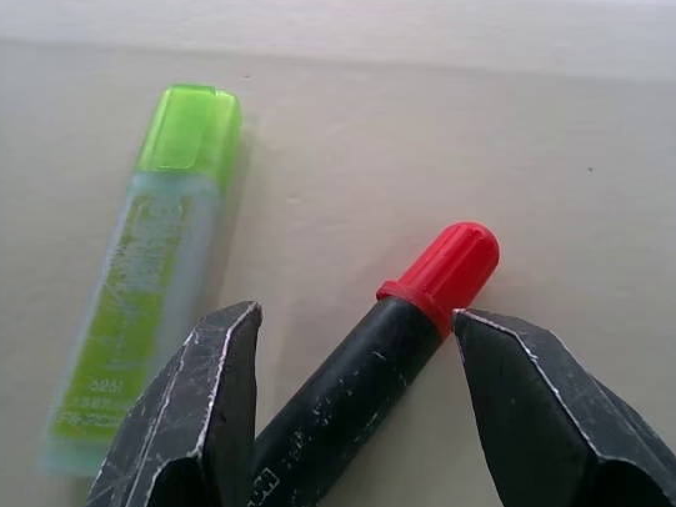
Measured from the camera, is the spot at (276, 177) farther than the marker at (382, 371)?
[A] No
[B] Yes
B
The spot at (145, 141) — depth?
[A] 13.8 cm
[B] 42.2 cm
[C] 24.1 cm
[D] 73.9 cm
A
Looking at this photo, what's the depth of the spot at (349, 186)?
[A] 4.4 cm
[B] 14.6 cm
[C] 8.0 cm
B
Which one is more distant from the lens: the spot at (179, 28) or the spot at (436, 230)?
[A] the spot at (179, 28)
[B] the spot at (436, 230)
A
How far away does the spot at (288, 398) sit from the point where this was shot?
[A] 5.4 cm
[B] 52.9 cm
[C] 11.6 cm
[D] 24.7 cm
C
I want to know how far the spot at (258, 290) is from the camera.
[A] 12.8 cm
[B] 7.2 cm
A
